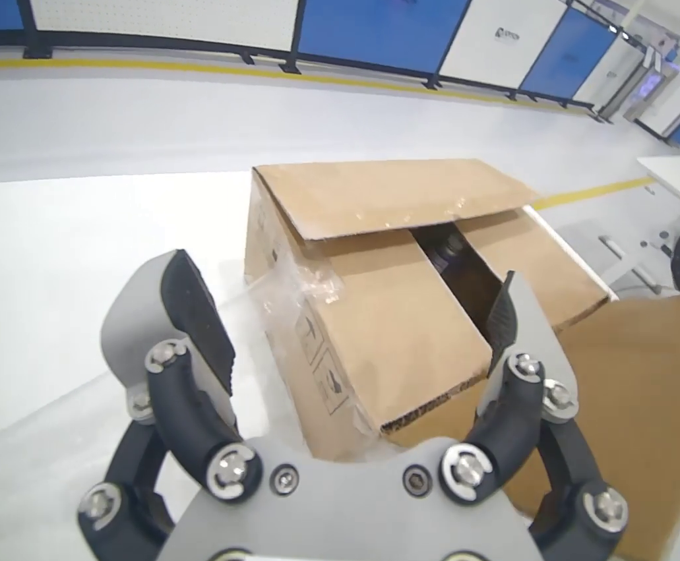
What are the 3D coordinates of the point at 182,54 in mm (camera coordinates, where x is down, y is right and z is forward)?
(-1468, -1032, 1922)

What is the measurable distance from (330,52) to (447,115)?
3.703 feet

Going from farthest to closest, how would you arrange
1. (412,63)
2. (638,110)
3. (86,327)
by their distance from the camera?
(638,110)
(412,63)
(86,327)

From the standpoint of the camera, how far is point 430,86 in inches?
115.03

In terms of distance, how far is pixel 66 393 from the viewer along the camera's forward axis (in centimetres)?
28.1

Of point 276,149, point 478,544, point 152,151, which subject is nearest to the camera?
point 478,544

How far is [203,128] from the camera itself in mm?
1584

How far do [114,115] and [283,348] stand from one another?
1761 mm

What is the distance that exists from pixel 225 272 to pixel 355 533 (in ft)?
1.234

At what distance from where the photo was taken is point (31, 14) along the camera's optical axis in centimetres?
141.1

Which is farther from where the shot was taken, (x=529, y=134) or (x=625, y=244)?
(x=529, y=134)

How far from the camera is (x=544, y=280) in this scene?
12.14 inches

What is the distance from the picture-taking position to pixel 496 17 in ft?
8.576

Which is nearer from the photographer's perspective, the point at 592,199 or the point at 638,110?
the point at 592,199

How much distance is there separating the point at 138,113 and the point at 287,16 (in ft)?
3.981

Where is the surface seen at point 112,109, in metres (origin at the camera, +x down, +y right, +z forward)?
(-0.836, -1.118, 1.468)

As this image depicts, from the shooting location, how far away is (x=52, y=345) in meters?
0.299

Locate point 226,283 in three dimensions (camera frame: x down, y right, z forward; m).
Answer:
(0.003, -0.139, 0.392)

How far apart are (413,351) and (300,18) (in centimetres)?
256.6

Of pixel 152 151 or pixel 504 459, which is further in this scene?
pixel 152 151

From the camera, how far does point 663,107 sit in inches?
192.90

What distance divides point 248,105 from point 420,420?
207.3 cm

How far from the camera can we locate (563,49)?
331.5 cm
